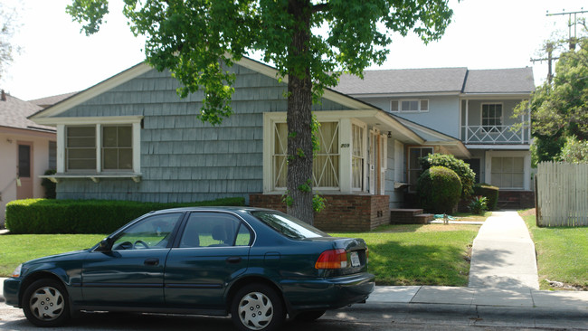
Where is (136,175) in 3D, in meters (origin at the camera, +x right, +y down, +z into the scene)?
(-4.38, 0.29, 16.30)

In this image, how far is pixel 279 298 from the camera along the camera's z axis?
20.1 ft

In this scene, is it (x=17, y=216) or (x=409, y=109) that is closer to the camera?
(x=17, y=216)

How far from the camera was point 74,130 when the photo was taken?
55.3 ft

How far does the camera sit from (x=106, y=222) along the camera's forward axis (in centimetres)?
1546

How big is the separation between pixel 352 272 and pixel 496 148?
26127 millimetres

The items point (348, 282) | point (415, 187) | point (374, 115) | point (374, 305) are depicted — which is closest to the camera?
point (348, 282)

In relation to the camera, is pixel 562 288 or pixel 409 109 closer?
pixel 562 288

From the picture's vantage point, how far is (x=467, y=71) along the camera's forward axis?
34.3m

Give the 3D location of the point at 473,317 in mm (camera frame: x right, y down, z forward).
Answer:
(2209, 1875, 7223)

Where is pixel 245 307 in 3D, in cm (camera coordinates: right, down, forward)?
(-51, 150, 620)

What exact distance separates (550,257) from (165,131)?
10.4 meters

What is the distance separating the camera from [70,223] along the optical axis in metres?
15.6

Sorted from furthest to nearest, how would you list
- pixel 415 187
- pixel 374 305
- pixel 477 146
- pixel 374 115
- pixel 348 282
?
pixel 477 146, pixel 415 187, pixel 374 115, pixel 374 305, pixel 348 282

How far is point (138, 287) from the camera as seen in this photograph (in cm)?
654

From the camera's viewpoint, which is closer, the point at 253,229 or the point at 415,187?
the point at 253,229

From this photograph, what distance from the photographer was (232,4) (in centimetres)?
1030

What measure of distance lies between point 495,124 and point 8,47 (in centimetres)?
2394

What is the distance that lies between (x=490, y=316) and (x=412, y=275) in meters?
2.19

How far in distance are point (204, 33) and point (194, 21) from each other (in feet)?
1.45

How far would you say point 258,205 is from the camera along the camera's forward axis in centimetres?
1541

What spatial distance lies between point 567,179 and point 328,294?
33.3 ft

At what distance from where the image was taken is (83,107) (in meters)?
16.8
